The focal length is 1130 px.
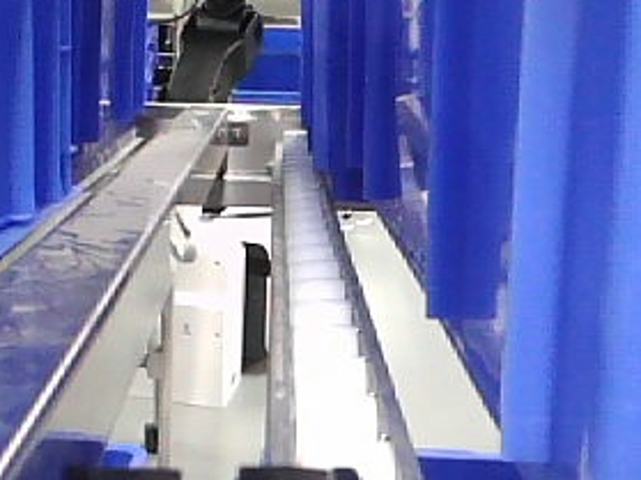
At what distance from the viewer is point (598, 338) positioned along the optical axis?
0.678ft

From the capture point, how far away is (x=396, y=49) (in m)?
0.532

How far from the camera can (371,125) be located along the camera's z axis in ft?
1.950

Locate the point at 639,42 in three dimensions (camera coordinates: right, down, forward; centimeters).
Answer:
(5.1, -3.2, 19.2)

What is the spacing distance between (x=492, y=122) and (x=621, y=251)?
0.111 meters

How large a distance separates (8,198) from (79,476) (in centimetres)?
37.9

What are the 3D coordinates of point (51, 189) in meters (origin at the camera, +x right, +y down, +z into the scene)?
(-0.137, -0.026, 0.573)

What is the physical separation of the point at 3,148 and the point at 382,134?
20.0cm

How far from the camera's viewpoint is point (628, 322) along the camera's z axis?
0.198 m

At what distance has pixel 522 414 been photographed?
0.232 metres

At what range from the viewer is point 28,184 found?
0.491 m

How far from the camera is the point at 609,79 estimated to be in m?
0.205

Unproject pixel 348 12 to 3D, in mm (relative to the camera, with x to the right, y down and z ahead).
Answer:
(15, -125, 629)

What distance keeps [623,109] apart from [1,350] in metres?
0.209

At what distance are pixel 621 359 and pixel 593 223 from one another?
2.4 centimetres

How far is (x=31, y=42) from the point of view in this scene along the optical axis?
1.603 ft

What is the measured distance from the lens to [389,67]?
557 mm
